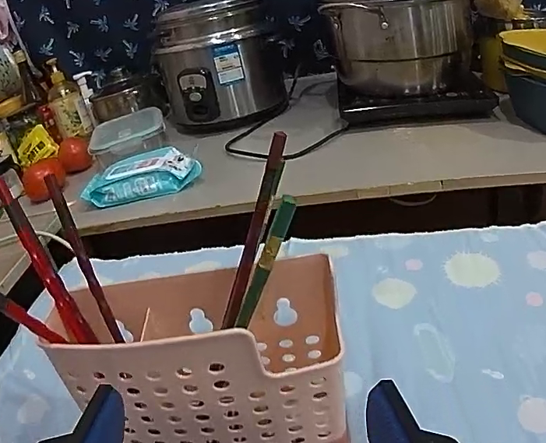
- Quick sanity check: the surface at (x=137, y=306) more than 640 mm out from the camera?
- No
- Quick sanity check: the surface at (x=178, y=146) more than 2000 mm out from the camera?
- No
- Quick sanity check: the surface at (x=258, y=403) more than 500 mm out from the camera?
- No
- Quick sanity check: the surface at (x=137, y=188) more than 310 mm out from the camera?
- Yes
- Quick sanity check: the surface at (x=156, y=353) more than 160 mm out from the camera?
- Yes
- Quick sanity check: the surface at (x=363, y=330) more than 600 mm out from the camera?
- No
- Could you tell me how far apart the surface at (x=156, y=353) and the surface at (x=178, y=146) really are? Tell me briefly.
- approx 709 mm
